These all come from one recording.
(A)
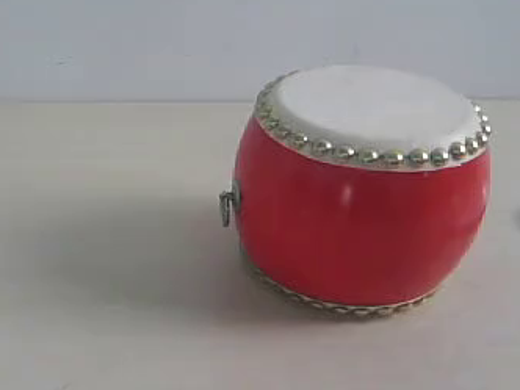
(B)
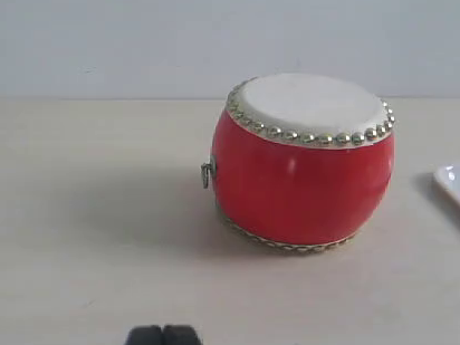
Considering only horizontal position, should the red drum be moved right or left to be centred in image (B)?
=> Left.
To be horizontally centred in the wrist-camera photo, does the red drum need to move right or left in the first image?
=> Left.
